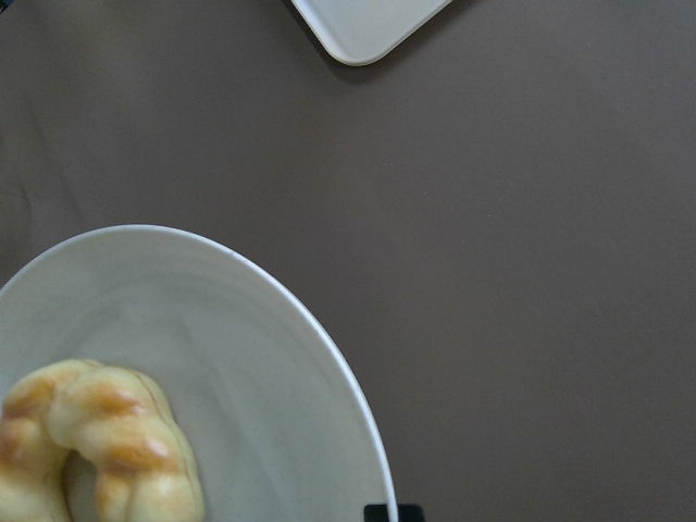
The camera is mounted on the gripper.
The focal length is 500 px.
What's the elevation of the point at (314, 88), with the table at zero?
Approx. 0mm
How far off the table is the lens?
Approx. 366mm
